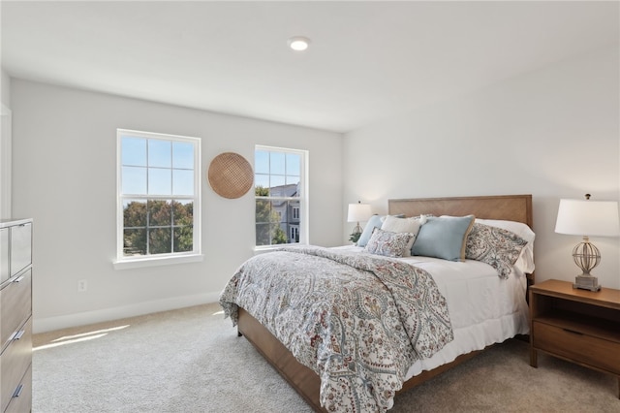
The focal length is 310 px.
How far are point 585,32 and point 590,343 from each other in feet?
6.98

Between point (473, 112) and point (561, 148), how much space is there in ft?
2.97

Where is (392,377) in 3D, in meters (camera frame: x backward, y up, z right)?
(-1.50, -0.83, 0.40)

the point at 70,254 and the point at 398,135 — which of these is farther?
the point at 398,135

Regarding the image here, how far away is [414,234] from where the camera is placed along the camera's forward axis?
2887 millimetres

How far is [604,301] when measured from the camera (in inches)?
77.5

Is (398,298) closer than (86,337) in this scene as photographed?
Yes

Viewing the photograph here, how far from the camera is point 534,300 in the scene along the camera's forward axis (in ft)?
7.55

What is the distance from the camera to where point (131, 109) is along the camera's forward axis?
11.3ft

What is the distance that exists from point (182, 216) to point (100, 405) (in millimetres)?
2255

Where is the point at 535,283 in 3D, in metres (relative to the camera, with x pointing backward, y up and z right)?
(-2.79, -0.69, 2.02)

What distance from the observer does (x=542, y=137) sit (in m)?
2.76

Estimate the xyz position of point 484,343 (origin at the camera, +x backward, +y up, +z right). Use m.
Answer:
(-2.21, -0.97, 1.24)

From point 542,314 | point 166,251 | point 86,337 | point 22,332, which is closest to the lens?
point 22,332

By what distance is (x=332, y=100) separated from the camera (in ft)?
11.6

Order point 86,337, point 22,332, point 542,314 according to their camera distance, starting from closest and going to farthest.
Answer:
point 22,332 → point 542,314 → point 86,337

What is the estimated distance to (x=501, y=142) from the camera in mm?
3045

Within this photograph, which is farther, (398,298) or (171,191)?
(171,191)

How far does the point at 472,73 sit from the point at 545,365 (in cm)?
246

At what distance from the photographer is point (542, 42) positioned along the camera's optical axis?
231 centimetres

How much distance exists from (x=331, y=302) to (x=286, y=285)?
505mm

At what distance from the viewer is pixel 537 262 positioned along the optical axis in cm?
279

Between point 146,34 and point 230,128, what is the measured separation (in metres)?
1.91
